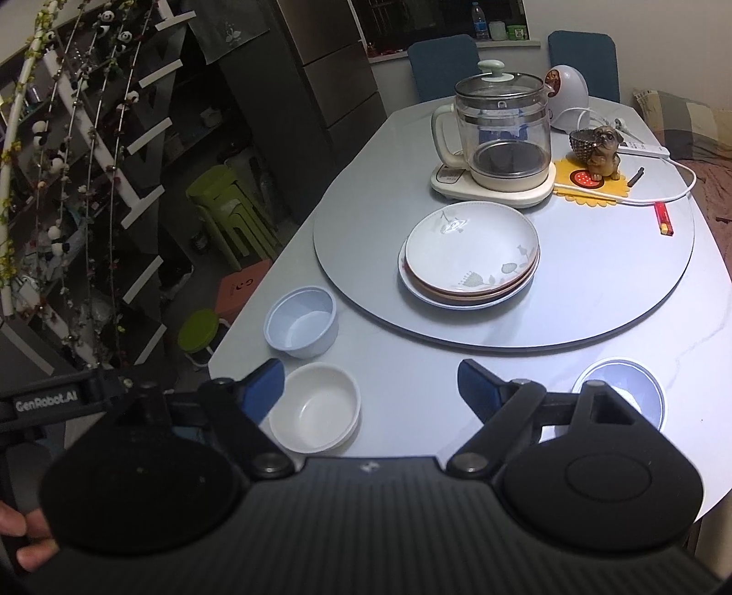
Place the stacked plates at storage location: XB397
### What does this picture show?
A black robotic gripper faces a white dining table set with bowls, stacked plates and a glass kettle, with a dim room and decorated staircase to the left.

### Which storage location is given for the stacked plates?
XB397

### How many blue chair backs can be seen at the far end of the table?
There are two blue chair backs.

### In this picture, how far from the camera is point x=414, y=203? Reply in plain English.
Point x=414, y=203 appears at a camera distance of 63.6 cm.

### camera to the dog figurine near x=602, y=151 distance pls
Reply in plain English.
The dog figurine near x=602, y=151 is at a depth of 47.7 cm.

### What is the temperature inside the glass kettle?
Can't tell from the photo

